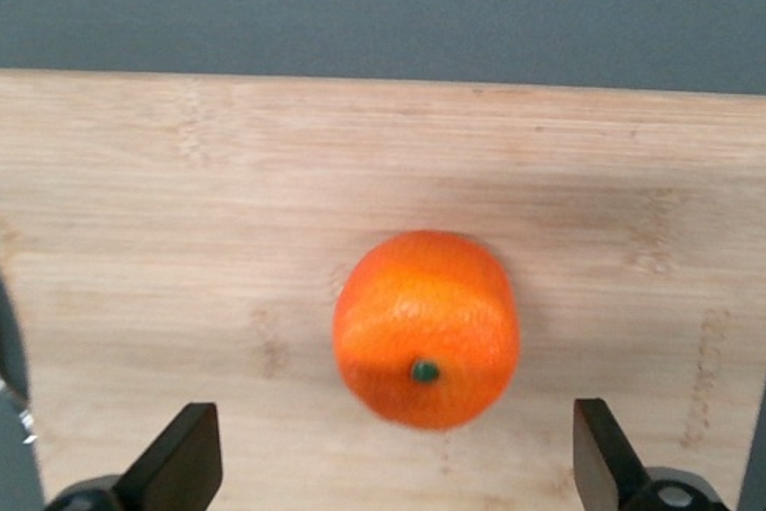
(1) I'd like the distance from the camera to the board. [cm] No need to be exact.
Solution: 25 cm
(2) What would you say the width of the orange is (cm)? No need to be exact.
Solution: 6 cm
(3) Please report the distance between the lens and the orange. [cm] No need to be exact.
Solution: 19 cm
